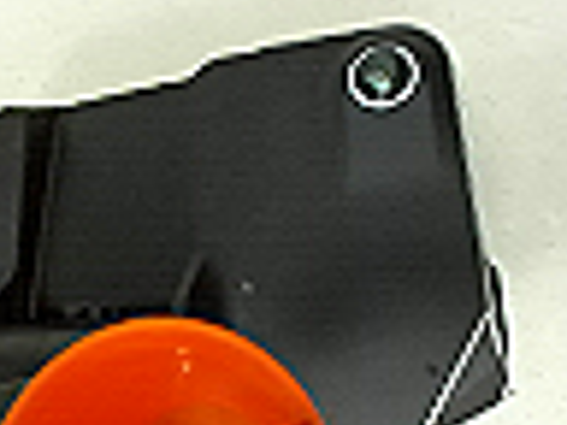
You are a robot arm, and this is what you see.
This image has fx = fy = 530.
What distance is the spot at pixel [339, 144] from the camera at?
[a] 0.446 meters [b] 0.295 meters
a
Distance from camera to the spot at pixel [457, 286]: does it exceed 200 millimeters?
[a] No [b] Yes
b
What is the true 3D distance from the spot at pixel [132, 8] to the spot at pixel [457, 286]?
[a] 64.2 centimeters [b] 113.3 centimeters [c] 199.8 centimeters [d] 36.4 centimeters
a
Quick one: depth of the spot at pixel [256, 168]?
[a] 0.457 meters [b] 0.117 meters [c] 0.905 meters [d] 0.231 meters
a
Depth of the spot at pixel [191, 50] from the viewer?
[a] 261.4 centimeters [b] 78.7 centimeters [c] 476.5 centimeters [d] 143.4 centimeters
b
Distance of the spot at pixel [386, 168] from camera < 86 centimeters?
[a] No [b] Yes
b
